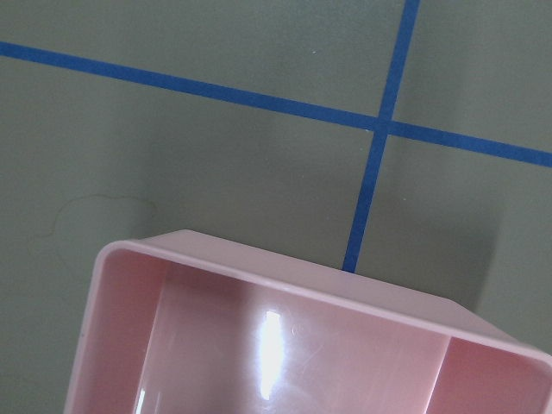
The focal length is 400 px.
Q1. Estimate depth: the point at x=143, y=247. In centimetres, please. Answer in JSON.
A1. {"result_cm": 20.0}

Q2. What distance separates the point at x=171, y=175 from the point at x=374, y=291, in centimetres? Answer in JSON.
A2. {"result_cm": 16.8}

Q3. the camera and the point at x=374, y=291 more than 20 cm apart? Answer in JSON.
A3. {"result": true}

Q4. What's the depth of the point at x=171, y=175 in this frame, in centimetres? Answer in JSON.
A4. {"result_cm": 30.0}

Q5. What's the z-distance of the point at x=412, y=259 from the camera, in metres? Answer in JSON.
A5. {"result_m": 0.297}

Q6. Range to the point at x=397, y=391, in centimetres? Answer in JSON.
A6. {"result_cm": 30.3}

